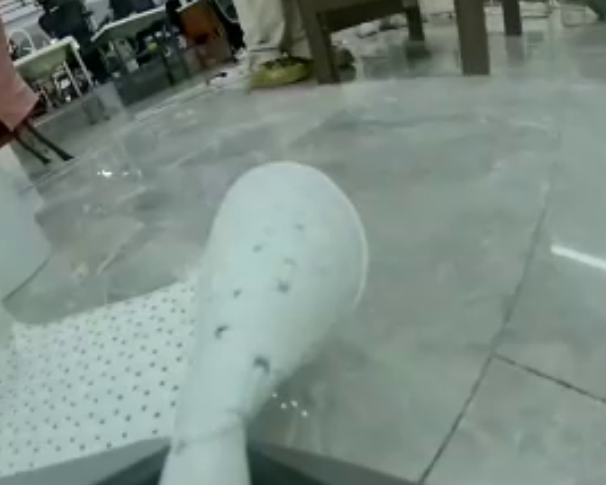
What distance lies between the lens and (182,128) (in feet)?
3.352

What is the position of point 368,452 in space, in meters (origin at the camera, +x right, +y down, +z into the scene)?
(0.039, 0.109, 0.165)

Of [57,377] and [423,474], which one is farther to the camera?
[57,377]

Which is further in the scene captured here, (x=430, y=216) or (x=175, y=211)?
(x=175, y=211)

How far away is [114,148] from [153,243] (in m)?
0.936

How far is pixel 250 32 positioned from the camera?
1127 millimetres

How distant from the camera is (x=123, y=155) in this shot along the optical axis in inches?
37.60

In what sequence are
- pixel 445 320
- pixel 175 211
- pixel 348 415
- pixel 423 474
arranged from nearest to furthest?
1. pixel 423 474
2. pixel 348 415
3. pixel 445 320
4. pixel 175 211

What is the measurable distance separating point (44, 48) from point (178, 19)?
171.0cm

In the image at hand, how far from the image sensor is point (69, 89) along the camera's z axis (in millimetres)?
2666

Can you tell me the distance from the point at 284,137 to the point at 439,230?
413mm

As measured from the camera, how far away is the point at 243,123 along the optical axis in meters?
0.823

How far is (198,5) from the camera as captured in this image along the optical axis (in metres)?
3.209

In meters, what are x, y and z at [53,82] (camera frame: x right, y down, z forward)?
(-2.260, -1.603, 2.561)

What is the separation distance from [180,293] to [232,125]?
0.631 m

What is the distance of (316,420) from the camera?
18.5cm

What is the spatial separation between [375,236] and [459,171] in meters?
0.153

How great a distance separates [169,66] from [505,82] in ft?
11.660

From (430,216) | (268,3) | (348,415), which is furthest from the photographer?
(268,3)

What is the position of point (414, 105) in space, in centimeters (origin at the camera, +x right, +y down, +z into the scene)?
(21.1, -25.2, 63.1)

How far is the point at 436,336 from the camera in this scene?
218 mm

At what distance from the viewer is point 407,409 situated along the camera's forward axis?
7.16 inches

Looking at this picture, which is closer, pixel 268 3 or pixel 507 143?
pixel 507 143
